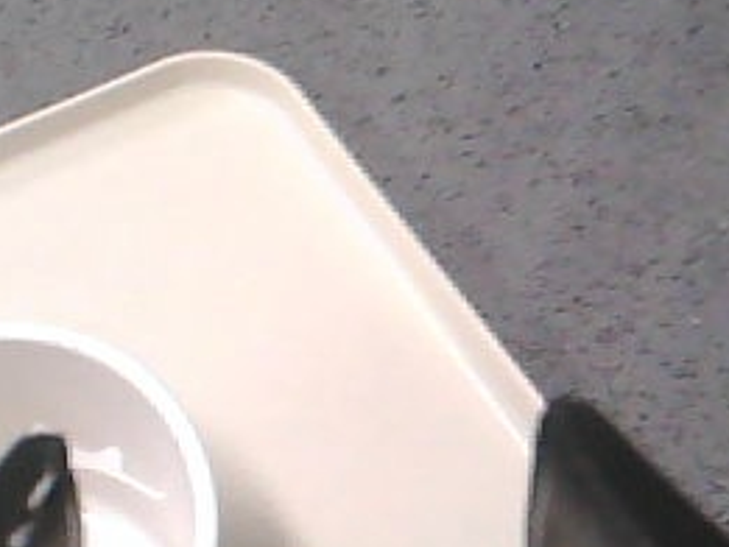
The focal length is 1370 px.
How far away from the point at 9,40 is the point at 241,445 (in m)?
0.174

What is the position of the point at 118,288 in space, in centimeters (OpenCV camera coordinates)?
(-7.6, 0.5, 42.1)

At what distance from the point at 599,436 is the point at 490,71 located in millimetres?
387

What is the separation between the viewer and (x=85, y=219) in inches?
17.06

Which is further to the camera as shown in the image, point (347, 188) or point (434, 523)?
point (347, 188)

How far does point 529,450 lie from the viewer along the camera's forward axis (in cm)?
40.6

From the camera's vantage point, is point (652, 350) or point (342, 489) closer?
point (342, 489)

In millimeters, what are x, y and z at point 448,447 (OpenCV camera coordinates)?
(24, 50, 404)

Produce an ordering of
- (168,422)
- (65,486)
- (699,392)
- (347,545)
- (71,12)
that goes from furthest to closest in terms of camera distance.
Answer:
(71,12), (699,392), (347,545), (168,422), (65,486)

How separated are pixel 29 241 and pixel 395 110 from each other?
133mm

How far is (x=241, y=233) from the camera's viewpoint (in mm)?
436

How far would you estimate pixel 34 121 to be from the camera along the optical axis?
0.437 meters

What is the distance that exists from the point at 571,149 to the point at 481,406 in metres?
0.107

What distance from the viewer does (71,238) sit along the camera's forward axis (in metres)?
0.429

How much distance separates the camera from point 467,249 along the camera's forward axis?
1.459ft

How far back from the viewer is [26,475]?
4.08 inches

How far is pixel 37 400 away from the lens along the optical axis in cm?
33.1

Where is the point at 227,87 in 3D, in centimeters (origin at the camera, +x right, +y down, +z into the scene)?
(-4.7, -6.3, 46.4)

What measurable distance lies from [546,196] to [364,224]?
0.064 meters

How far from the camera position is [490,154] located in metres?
0.466

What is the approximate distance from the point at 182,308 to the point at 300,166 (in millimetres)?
65

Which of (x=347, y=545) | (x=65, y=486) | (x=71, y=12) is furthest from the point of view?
(x=71, y=12)

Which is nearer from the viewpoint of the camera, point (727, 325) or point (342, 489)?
point (342, 489)
